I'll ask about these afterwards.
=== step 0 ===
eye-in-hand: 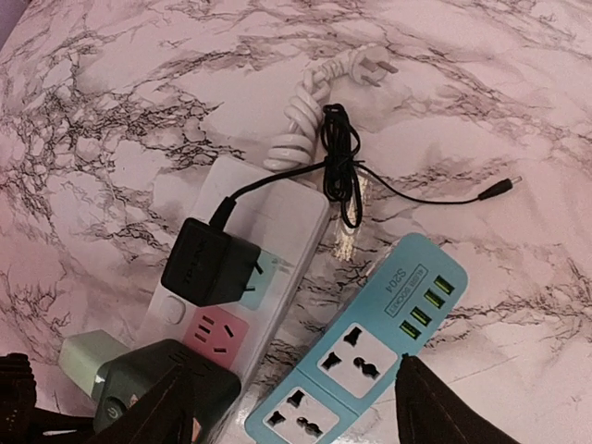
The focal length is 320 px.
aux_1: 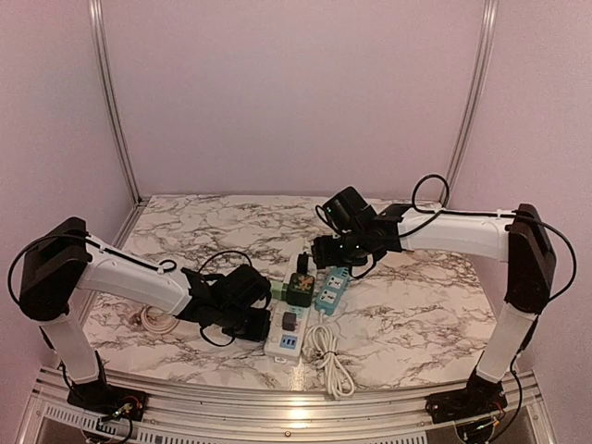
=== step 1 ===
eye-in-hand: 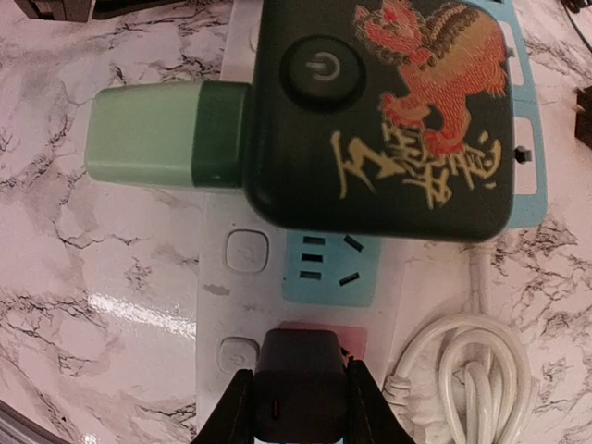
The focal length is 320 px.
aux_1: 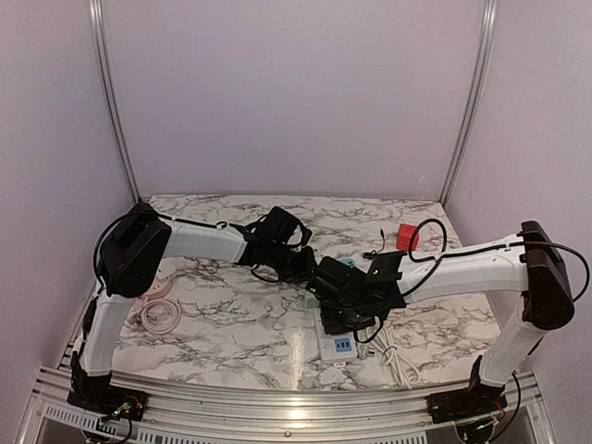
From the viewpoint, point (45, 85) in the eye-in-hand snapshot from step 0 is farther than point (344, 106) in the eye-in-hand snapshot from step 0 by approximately 7 cm.
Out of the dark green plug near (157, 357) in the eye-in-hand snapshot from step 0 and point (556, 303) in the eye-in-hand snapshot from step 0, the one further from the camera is point (556, 303) in the eye-in-hand snapshot from step 0.
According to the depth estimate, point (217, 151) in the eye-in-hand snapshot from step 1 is 7 cm from the camera.
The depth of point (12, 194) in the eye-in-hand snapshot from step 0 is 27 cm.
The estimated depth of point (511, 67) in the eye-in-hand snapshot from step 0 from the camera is 21 cm.
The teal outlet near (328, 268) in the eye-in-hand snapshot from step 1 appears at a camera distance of 11 cm.
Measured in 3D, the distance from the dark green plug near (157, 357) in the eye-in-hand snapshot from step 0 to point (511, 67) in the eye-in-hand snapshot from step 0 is 33 cm.
